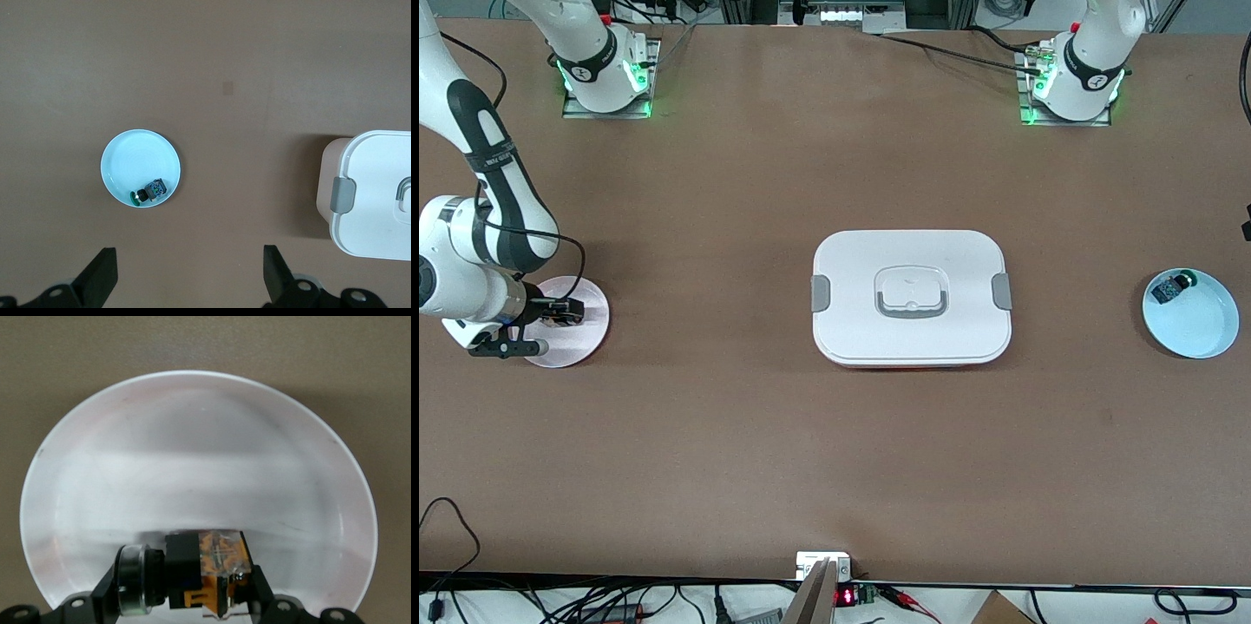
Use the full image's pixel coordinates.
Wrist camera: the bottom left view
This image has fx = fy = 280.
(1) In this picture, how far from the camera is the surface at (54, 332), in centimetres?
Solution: 13.3 centimeters or so.
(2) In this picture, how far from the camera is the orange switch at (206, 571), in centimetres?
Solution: 12.8 centimeters or so.
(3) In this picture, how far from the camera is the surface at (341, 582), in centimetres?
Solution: 15.0 centimeters or so.
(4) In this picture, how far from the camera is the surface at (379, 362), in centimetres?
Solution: 12.7 centimeters or so.
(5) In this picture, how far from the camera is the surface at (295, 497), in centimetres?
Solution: 14.8 centimeters or so.
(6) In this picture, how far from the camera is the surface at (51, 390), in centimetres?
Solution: 14.1 centimeters or so.
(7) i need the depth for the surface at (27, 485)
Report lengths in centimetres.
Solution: The depth is 13.2 centimeters.
